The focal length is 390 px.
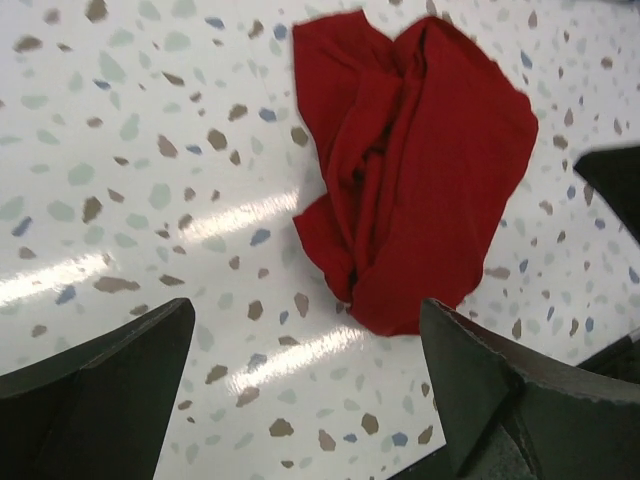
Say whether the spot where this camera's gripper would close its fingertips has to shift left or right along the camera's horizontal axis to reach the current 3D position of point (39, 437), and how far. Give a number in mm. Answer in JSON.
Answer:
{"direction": "left", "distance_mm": 42}

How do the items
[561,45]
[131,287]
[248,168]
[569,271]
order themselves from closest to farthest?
[131,287] < [248,168] < [569,271] < [561,45]

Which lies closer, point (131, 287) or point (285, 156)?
point (131, 287)

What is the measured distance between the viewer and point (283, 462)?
1.019 ft

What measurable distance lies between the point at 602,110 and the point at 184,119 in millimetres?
469

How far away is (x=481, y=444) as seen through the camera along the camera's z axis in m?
0.093

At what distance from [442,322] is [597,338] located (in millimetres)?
398

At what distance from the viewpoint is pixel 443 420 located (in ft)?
0.401

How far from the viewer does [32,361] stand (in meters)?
0.270

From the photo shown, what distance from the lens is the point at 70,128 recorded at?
0.294 metres

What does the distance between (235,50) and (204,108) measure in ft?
0.201

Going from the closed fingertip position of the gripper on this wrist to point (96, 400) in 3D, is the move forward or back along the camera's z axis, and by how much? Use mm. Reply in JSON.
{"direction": "back", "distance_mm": 64}

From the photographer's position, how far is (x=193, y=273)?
307mm

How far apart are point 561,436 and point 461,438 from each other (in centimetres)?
4.9

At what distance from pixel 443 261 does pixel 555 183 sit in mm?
221

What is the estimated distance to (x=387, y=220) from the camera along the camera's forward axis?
0.278 m

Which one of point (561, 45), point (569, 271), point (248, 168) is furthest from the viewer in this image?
point (561, 45)

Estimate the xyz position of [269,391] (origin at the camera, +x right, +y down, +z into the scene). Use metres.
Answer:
(-0.046, 0.120, 0.314)

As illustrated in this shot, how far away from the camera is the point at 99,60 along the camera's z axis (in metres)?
0.305

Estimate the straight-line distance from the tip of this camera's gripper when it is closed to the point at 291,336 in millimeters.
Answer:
185

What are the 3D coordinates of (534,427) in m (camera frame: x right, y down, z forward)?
(0.038, 0.033, 0.070)

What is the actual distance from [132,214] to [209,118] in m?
0.100

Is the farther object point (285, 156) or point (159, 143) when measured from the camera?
point (285, 156)

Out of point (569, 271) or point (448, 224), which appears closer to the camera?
point (448, 224)

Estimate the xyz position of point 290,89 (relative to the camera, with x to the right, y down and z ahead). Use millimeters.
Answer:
(-32, -138, 348)

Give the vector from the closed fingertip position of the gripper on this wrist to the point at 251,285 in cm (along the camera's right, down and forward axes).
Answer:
(-5.3, 1.0, 17.1)

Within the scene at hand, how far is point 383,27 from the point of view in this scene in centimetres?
38.3
